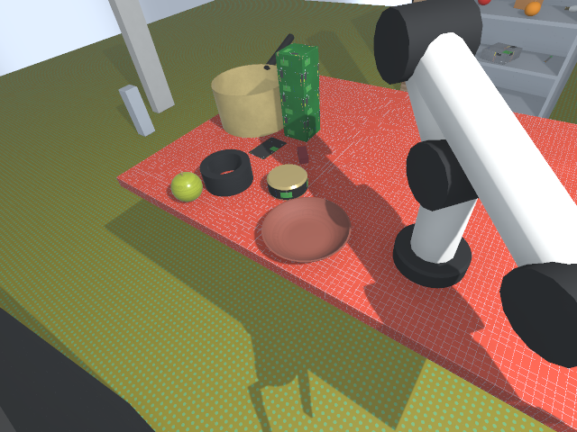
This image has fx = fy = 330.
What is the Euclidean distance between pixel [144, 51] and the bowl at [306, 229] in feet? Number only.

8.2

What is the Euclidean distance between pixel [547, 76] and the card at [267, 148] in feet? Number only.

5.4

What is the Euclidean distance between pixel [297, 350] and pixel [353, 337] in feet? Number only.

0.7

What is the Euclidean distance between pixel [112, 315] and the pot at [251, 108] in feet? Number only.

3.7

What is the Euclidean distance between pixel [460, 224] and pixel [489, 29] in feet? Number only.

6.8

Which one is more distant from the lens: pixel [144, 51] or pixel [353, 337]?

pixel [144, 51]

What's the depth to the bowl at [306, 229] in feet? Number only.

2.0

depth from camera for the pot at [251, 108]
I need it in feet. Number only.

2.7

